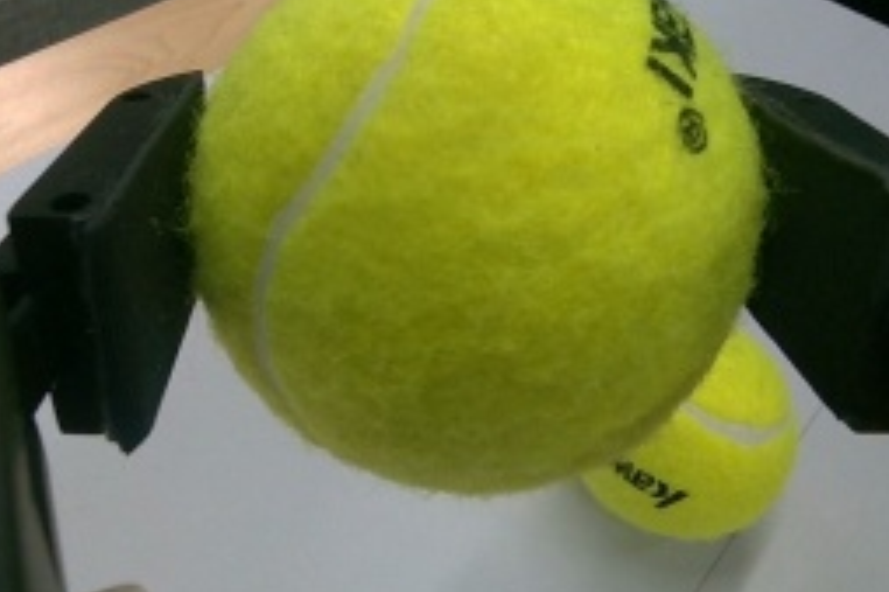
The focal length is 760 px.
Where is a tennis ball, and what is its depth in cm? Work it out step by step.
Pixel: (694, 485)
Endpoints: (639, 528), (786, 388)
Span in pixels = sqrt((786 - 639)**2 + (528 - 388)**2) = 203 px
Actual span ~ 5.7 cm
Depth = focal length * actual span / span in pixels = 760 * 5.7 / 203 = 21.3 cm
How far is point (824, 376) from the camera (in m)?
0.089
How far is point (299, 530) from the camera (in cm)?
23.1
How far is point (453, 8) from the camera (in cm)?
7.9
